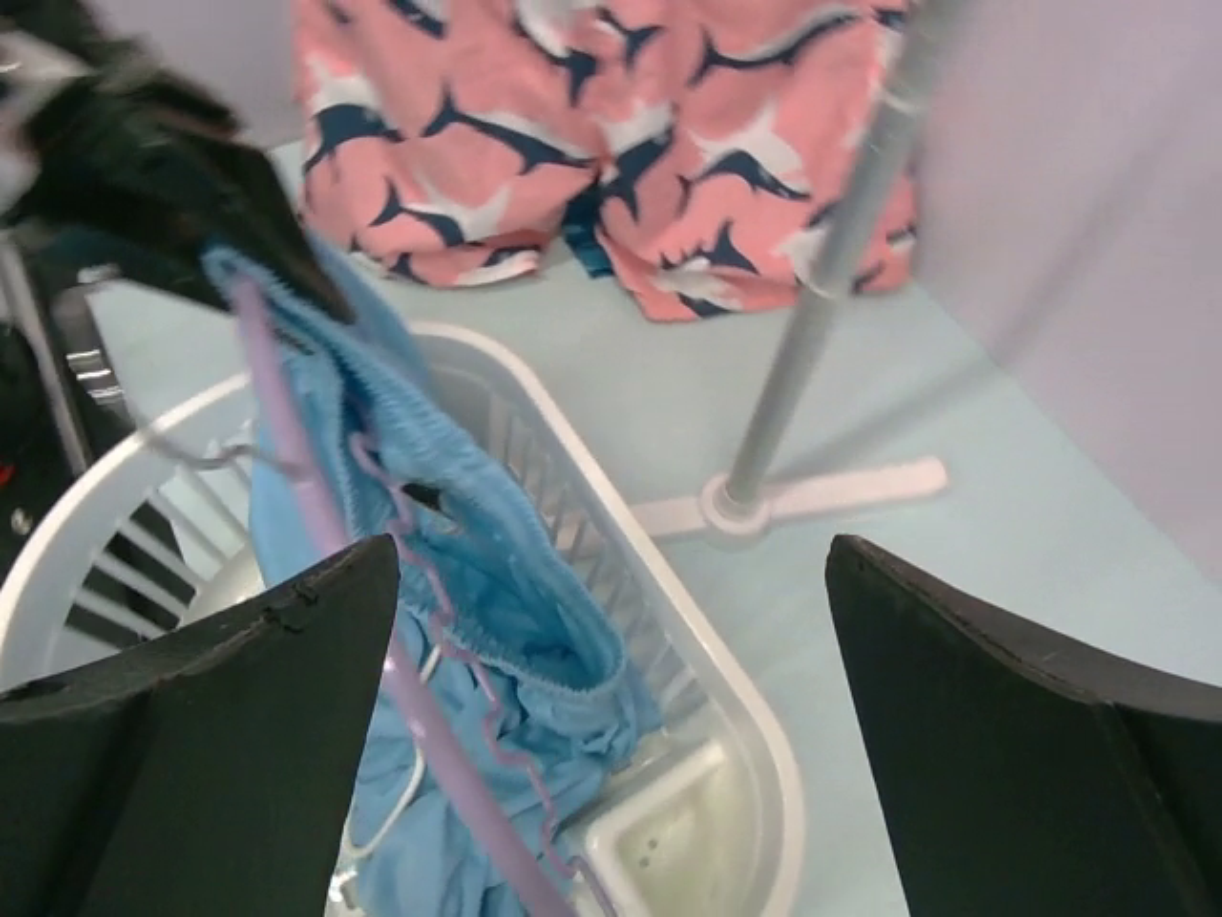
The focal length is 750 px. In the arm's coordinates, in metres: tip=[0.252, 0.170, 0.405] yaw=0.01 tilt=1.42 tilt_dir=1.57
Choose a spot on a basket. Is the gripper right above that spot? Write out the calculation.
Basket: pixel (694, 831)
Going straight down, the gripper lands at: (565, 776)
Gap right in the image ≈ 0.071 m
Gap up in the image ≈ -0.030 m
Image right, in the arm's axes = (cos(yaw), sin(yaw)) = (cos(0.01), sin(0.01)) = (1.000, 0.010)
Image up, in the arm's axes = (-sin(yaw), cos(yaw)) = (-0.010, 1.000)
Move = gap right · image right + gap up · image up = 0.071 · (1.000, 0.010) + (-0.030) · (-0.010, 1.000) = (0.071, -0.029) m
Target = tip + move = (0.252, 0.170) + (0.071, -0.029) = (0.323, 0.141) m
Length of the move = √(0.071² + (-0.029)²) = 0.077 m
Lined up (within 0.02 m)? 0.077 ≥ 0.02, so no
